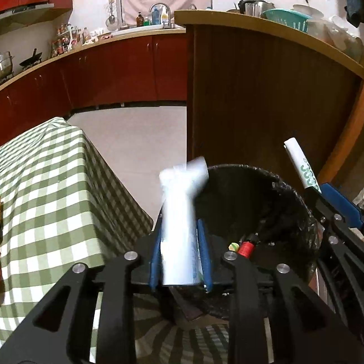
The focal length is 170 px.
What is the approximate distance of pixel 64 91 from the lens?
4.594ft

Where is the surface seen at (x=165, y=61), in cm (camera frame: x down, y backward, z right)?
(-104.9, -123.4, -14.6)

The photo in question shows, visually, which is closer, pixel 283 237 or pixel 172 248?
pixel 172 248

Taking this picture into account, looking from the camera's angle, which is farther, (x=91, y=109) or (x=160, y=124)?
(x=91, y=109)

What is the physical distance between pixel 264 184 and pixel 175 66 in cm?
144.8

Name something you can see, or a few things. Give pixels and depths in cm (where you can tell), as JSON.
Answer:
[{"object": "pale tiled floor", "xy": [137, 134], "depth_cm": 130.0}, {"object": "sink tap", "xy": [169, 13]}, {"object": "blurred white packet", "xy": [179, 224], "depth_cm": 9.8}, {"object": "bin", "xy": [289, 196], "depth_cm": 23.5}, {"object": "green checked cloth", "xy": [51, 182], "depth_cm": 16.4}]

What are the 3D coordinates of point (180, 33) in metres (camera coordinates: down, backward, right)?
(-1.206, -1.027, -0.012)

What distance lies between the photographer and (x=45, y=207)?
140 mm

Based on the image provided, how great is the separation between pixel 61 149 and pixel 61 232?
0.14m

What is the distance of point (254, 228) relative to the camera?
0.954ft

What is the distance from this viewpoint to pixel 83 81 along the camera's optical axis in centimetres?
136.5

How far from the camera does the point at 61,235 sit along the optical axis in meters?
0.12

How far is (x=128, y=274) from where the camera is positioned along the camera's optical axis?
2.60 inches

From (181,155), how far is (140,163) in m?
0.27

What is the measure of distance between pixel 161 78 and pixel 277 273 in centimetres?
165.4

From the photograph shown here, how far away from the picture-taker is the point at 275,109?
0.42 metres

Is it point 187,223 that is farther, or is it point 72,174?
point 72,174

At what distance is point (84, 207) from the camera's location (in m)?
0.14
